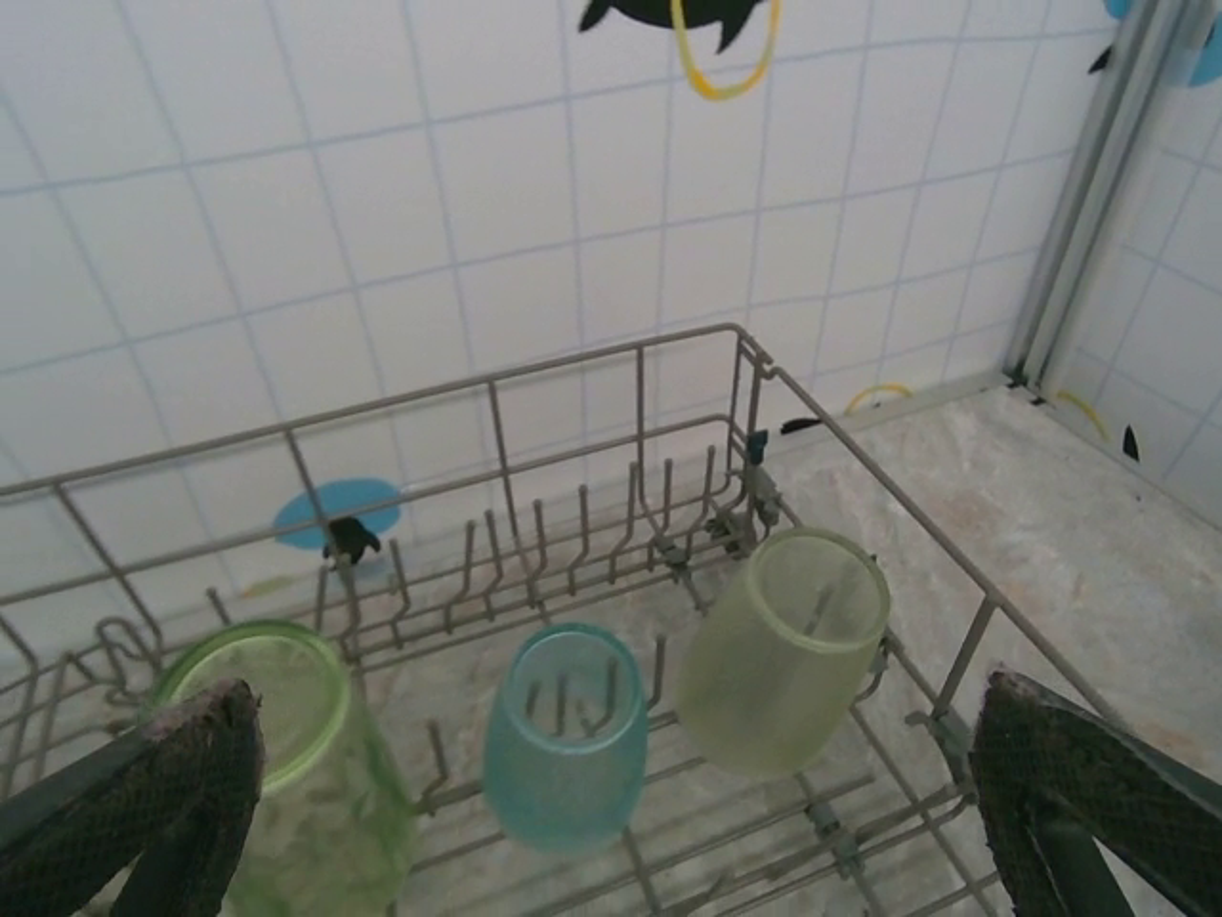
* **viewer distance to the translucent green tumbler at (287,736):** 23.6 centimeters
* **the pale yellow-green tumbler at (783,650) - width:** 7.0 centimeters
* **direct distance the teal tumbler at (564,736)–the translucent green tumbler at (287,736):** 9.6 centimeters
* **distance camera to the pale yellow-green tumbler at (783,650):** 29.2 centimeters
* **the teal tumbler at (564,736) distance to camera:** 27.7 centimeters
